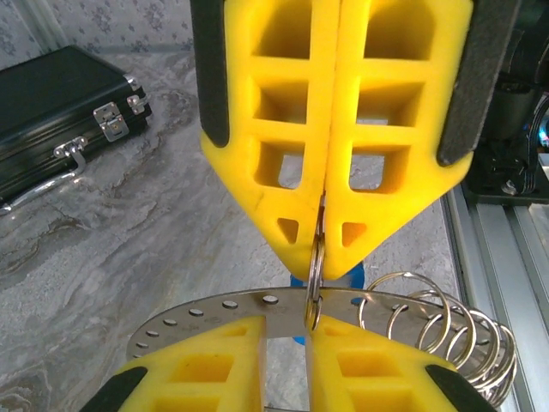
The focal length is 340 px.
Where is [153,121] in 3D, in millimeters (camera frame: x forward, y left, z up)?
(441, 165, 112)

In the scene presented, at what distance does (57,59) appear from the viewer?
1.466 ft

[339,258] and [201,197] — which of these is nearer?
[339,258]

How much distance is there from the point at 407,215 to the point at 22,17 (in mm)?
878

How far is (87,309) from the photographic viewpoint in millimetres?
262

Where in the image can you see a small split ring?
(316, 275)

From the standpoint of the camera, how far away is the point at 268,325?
99 millimetres

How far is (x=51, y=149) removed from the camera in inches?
13.82

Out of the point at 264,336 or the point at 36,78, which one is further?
the point at 36,78

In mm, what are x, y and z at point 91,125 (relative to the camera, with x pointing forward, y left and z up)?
(367, 206, 89)

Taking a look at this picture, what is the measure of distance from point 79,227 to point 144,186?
73mm

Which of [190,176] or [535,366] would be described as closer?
[535,366]

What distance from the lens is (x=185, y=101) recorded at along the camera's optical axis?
18.43 inches

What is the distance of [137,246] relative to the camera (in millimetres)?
300

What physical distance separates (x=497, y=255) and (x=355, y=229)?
24.6 cm

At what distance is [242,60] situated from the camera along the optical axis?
6.0cm

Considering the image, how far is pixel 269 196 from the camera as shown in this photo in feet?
0.23

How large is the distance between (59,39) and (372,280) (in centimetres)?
80.9
